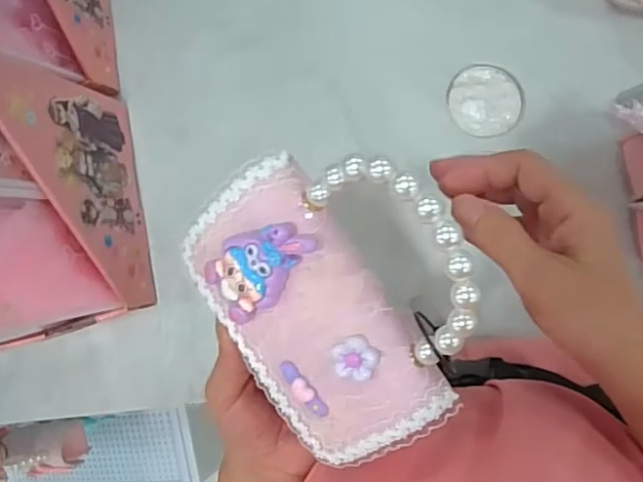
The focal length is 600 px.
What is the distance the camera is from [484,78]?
476 millimetres

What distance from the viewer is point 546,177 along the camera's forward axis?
0.28 m

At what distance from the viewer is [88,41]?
498 millimetres

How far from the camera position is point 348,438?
11.01 inches

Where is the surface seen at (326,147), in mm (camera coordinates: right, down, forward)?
(3, -79, 502)

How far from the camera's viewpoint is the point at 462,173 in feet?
1.01

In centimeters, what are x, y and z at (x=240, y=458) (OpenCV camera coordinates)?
(-5.3, 13.5, 35.6)

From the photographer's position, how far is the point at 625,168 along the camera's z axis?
0.44 metres

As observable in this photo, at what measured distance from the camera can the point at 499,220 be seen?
0.28 metres

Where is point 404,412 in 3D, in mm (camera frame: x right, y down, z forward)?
(37, 77, 261)

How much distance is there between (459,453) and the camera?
0.961 feet

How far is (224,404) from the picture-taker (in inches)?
13.44
